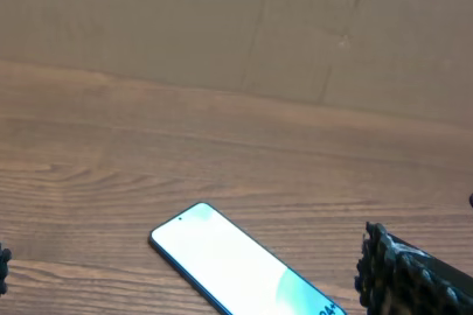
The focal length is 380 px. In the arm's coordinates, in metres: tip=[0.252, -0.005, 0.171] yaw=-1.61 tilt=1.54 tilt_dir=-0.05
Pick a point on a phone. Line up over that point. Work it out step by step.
Phone: pixel (261, 294)
Going straight down, the gripper lands: below the picture
Error right in the picture: about 0.096 m
Error up in the picture: about 0.126 m
Picture right, in the arm's axes = (cos(yaw), sin(yaw)) = (cos(-1.61), sin(-1.61)) = (-0.039, -0.999)
Picture up, in the arm's axes = (-sin(yaw), cos(yaw)) = (0.999, -0.039)
Move = error right * picture right + error up * picture up = 0.096 * (-0.039, -0.999) + 0.126 * (0.999, -0.039) = (0.122, -0.101) m
Target = tip + move = (0.252, -0.005) + (0.122, -0.101) = (0.374, -0.106) m
Length of the move = sqrt(0.122^2 + (-0.101)^2) = 0.158 m
Lined up before moving (within 0.02 m)? 0.158 >= 0.02, so no
